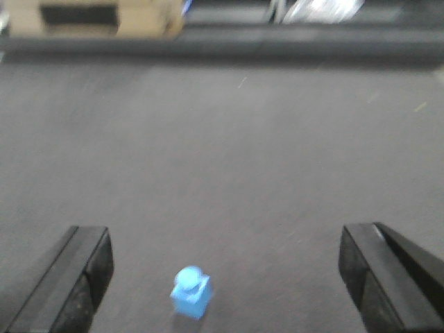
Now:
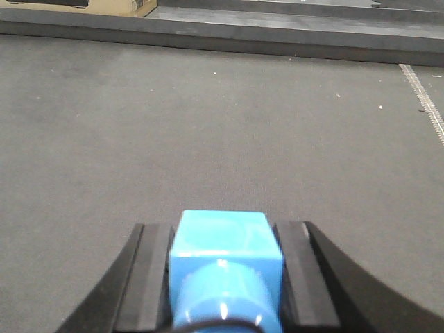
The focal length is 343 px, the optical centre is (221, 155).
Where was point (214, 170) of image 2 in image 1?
[243, 169]
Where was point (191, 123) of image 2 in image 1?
[218, 127]
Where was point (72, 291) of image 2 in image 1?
hidden
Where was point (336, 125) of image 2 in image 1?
[369, 125]
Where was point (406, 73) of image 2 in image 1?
[440, 77]
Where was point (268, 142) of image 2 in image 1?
[299, 142]
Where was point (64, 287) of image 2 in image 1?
hidden
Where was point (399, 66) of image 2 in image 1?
[432, 70]
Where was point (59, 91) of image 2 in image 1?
[91, 105]
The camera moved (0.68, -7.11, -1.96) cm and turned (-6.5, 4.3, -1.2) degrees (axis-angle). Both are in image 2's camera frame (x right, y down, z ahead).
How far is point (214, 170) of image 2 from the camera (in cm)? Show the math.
Match in image 1: (243, 169)
Lens distortion: small
With the camera's turn undone = (243, 169) rotated by (6.5, -4.3, 1.2) degrees = (217, 130)
Disparity in y = 130 − 170 = -40 px
Pixels from centre = 130 − 155 = -25 px
Depth = (focal length × move down − pixels from centre × move ahead) / disparity = (343 × (-7.11) − (-25) × (-1.96)) / (-40) = (-2438.73 − 49) / (-40) = -2487.73 / (-40) = 62.2 cm
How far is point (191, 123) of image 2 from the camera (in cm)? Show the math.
Match in image 1: (218, 127)
Lens distortion: small
With the camera's turn undone = (218, 127) rotated by (6.5, -4.3, 1.2) degrees = (193, 87)
Disparity in y = 87 − 123 = -36 px
Pixels from centre = 87 − 155 = -68 px
Depth = (focal length × move down − pixels from centre × move ahead) / disparity = (343 × (-7.11) − (-68) × (-1.96)) / (-36) = (-2438.73 − 133.28) / (-36) = -2572.01 / (-36) = 71.4 cm
